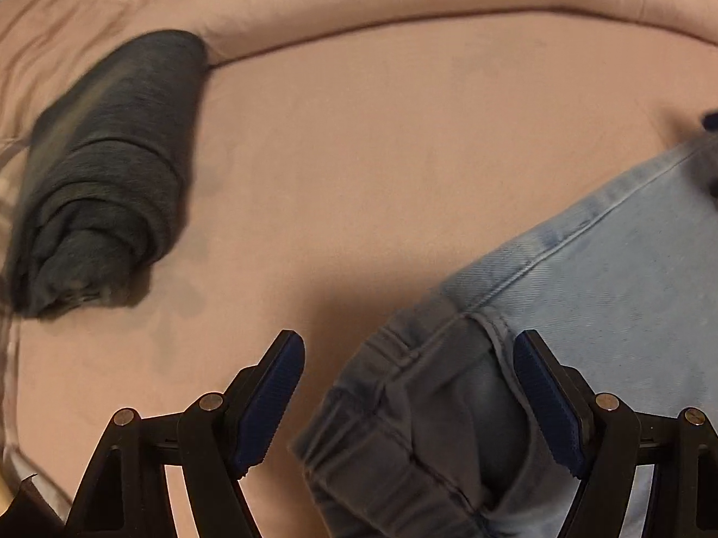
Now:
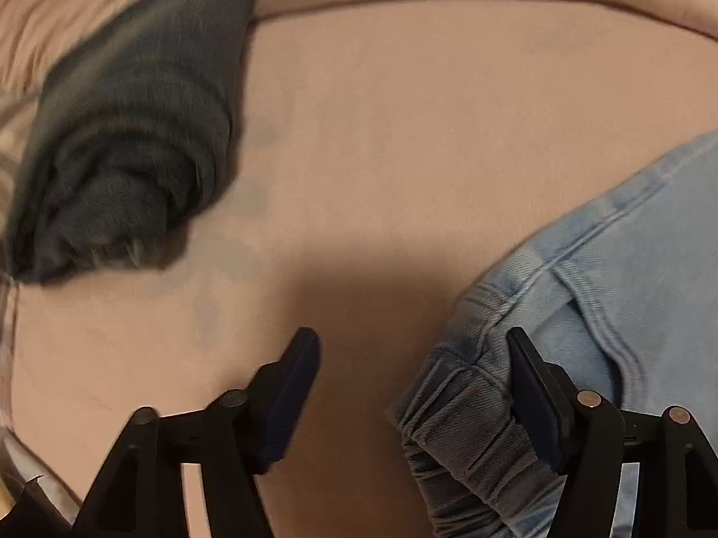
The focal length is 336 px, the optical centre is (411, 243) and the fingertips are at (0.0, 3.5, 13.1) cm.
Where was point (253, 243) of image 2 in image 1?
[199, 283]
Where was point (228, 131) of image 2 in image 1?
[176, 187]
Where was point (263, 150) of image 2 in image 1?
[209, 198]
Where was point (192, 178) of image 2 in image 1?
[146, 232]
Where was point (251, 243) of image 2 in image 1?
[198, 283]
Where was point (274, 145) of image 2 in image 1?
[218, 193]
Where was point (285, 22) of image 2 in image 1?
[236, 67]
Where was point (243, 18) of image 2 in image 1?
[194, 71]
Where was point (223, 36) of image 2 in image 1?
[170, 96]
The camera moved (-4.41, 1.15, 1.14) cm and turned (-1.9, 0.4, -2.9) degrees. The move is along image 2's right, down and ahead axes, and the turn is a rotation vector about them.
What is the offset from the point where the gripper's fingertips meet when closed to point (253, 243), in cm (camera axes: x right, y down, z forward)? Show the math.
Same point in image 1: (199, 283)
Lens distortion: too large to triangulate
Depth by eye ~ 13.7 cm
Right of the camera ~ -7.0 cm
Down from the camera ~ 0.0 cm
Offset = (right, down, depth) - fingertips = (-7.0, 0.0, 13.7) - (0.0, 3.5, 13.1) = (-7.0, -3.5, 0.6) cm
Would the fingertips close on that exact spot? no
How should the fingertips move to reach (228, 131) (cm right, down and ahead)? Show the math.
Same point in image 1: (176, 187)
Lens distortion: too large to triangulate
Depth by eye ~ 14.4 cm
Right of the camera ~ -9.2 cm
Down from the camera ~ -5.7 cm
Offset = (right, down, depth) - fingertips = (-9.2, -5.7, 14.4) - (0.0, 3.5, 13.1) = (-9.2, -9.2, 1.3) cm
Would the fingertips close on that exact spot? no
